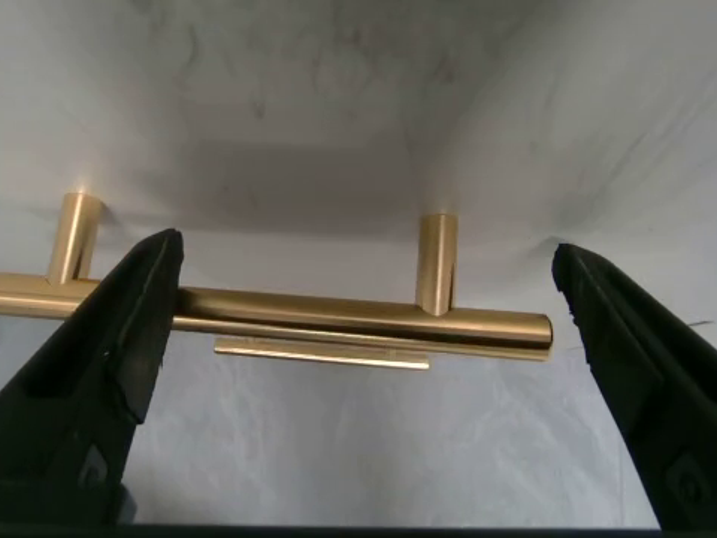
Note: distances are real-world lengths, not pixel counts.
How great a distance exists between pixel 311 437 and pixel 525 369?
0.777 feet

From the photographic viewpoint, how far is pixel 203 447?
0.532 meters

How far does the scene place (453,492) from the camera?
1.652ft

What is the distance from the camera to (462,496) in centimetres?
50.3

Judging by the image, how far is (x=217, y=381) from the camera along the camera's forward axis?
54.6cm

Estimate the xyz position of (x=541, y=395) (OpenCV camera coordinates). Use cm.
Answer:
(19.1, 13.2, 51.9)

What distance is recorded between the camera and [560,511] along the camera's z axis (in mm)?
495

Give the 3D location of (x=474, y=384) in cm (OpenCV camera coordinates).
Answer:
(12.2, 12.3, 52.4)

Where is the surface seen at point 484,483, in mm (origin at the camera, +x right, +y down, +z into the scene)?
(128, 219, 504)

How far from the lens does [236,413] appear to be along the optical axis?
534mm

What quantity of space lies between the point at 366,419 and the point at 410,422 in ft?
0.150

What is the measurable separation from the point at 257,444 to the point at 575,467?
33.0 cm

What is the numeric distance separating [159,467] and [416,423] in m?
0.287

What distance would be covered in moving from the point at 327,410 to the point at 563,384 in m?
0.250

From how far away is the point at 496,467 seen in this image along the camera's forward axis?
19.90 inches

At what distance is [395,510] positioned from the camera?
50.3 centimetres

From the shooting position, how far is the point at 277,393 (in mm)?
532

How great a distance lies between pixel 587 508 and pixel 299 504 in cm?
29.1
